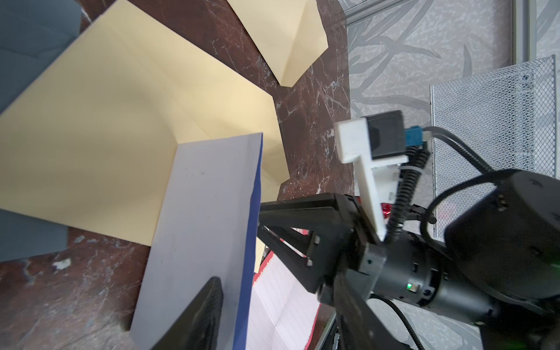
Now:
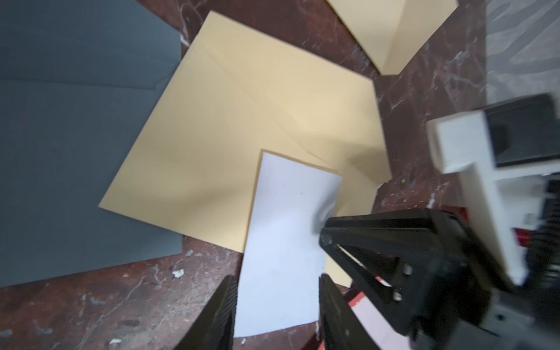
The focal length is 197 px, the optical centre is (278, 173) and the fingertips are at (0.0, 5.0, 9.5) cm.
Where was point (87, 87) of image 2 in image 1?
out of view
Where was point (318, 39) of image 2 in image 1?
[226, 42]
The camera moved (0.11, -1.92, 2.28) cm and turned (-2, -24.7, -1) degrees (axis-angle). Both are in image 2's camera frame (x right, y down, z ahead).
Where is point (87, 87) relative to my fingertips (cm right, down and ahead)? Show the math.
In image 1: out of view, so can't triangulate
Depth ≈ 10.0 cm
Right of the camera ≈ -9.7 cm
Down from the camera ≈ -4.1 cm
Offset = (right, down, depth) - fingertips = (-9.7, -4.1, 10.0) - (0.0, 5.0, 9.5) = (-9.7, -9.1, 0.5) cm
Is that point where the fingertips would close? no
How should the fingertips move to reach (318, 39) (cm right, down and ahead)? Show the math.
In image 1: (226, 42)
Lens distortion: small
With the camera's turn undone = (226, 42) rotated by (2, 24.7, 1) degrees = (315, 34)
Shift in y = 34 - 39 = -5 px, too small to triangulate
Depth ≈ 18.0 cm
Right of the camera ≈ 3.6 cm
Down from the camera ≈ -11.5 cm
Offset = (right, down, depth) - fingertips = (3.6, -11.5, 18.0) - (0.0, 5.0, 9.5) = (3.6, -16.5, 8.5) cm
Is that point where the fingertips would close? no
